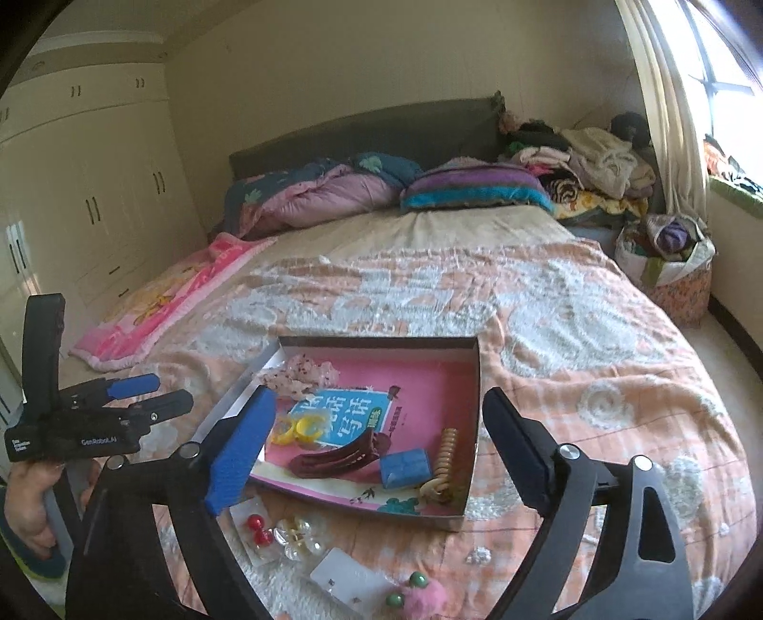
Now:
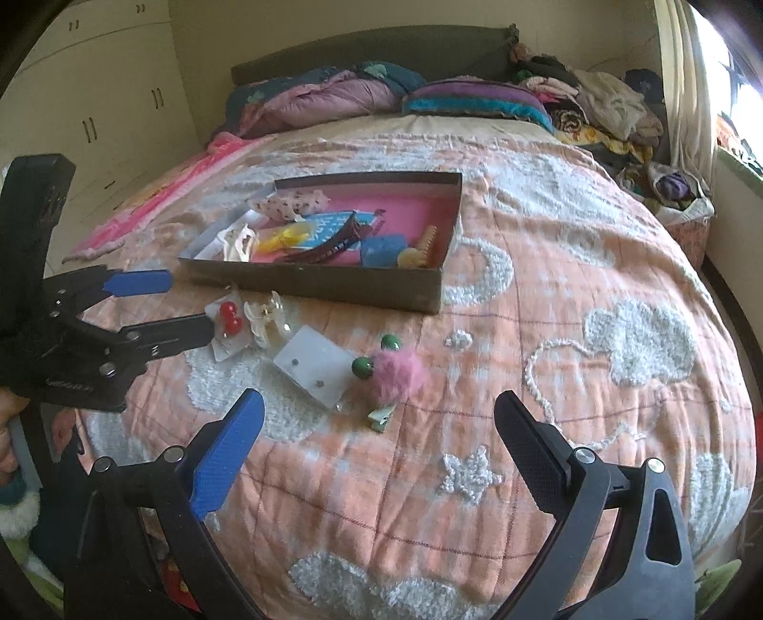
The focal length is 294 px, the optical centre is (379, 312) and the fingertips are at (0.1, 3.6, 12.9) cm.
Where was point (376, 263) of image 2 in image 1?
[398, 485]
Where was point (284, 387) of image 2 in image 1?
[323, 597]
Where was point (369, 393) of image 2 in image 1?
[401, 615]
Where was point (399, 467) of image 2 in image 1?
out of view
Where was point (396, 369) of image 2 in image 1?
[424, 606]
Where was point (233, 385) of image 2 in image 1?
[274, 590]
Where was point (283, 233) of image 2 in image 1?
[296, 427]
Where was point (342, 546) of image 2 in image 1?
out of view
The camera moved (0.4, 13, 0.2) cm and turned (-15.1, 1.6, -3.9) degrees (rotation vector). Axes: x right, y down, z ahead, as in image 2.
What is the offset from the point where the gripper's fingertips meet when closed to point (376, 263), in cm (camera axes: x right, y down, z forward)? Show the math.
Same point in image 1: (398, 485)
Lens distortion: too large to triangulate
Depth by eye ≈ 24.9 cm
Right of the camera ≈ -0.2 cm
Down from the camera ≈ -4.3 cm
From the fingertips = (right, down, depth) − fingertips = (-0.2, -4.3, 24.9) − (0.1, 3.6, 12.9) = (-0.3, -7.9, 12.0) cm
Between the fingers? no
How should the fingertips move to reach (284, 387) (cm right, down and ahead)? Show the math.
Same point in image 1: (323, 597)
Lens distortion: too large to triangulate
Depth by eye ≈ 20.1 cm
Right of the camera ≈ -6.9 cm
Down from the camera ≈ 5.4 cm
From the fingertips = (right, down, depth) − fingertips = (-6.9, 5.4, 20.1) − (0.1, 3.6, 12.9) = (-7.0, 1.8, 7.2) cm
Between the fingers? no
